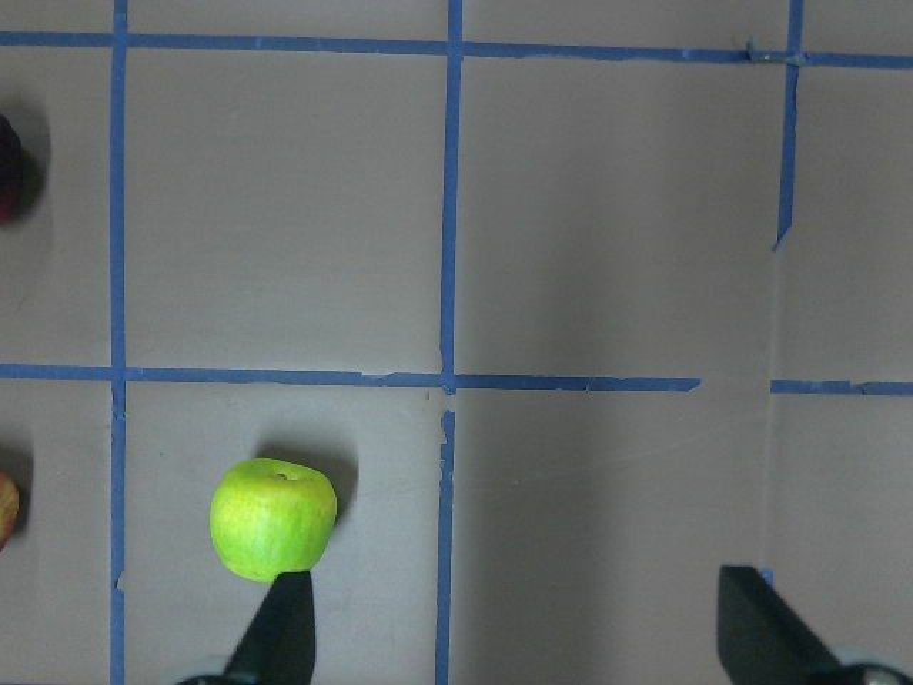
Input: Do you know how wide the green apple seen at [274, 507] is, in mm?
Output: 77
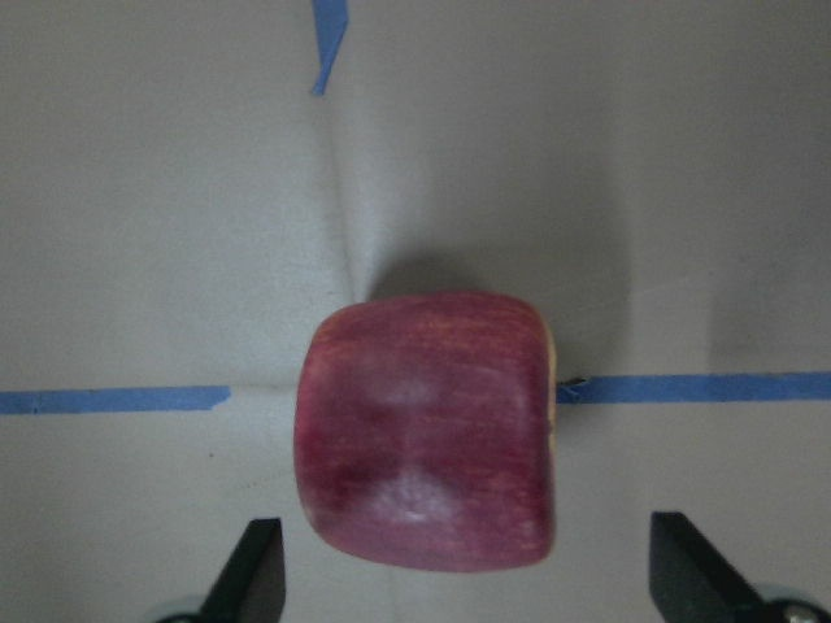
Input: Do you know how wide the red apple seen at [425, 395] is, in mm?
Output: 61
